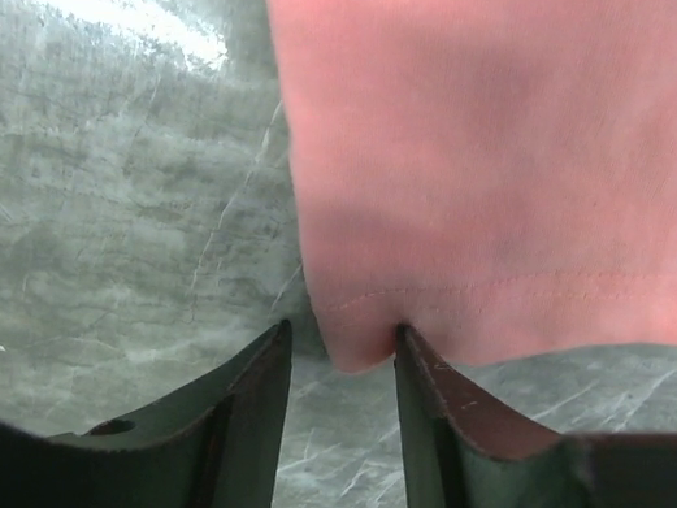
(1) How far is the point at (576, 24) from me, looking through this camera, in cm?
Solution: about 10.4 cm
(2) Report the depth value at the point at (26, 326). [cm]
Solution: about 15.2 cm
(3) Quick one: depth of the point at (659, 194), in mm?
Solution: about 123 mm
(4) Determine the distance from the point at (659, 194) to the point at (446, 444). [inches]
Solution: about 3.7 in
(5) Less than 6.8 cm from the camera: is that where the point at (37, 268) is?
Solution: no
